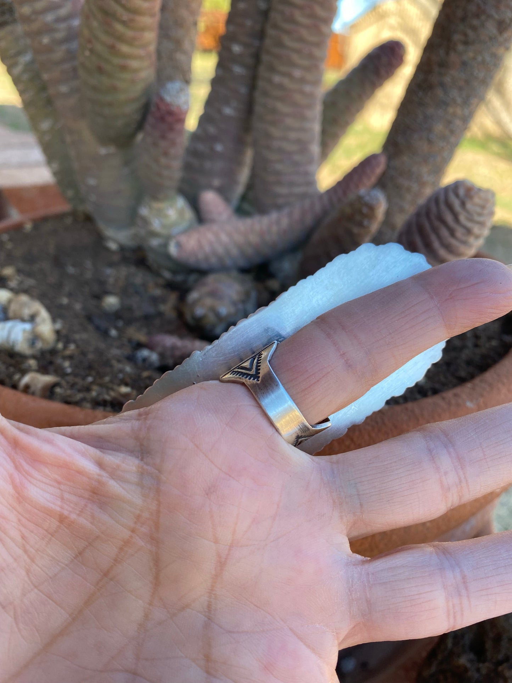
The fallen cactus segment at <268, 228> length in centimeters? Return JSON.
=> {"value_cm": 9.2}
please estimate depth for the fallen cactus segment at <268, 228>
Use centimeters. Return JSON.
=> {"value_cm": 31.7}
